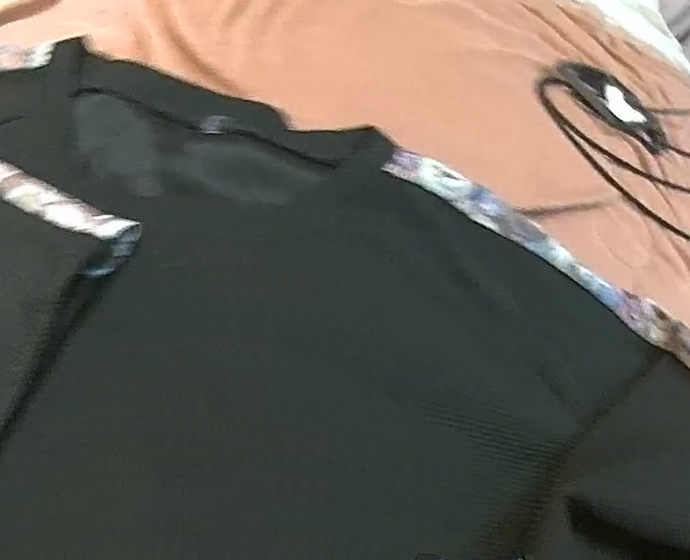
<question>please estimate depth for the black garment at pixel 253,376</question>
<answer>7.7 inches</answer>
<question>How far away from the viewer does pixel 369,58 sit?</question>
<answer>13.7 inches</answer>
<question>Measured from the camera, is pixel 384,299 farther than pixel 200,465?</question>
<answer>yes</answer>
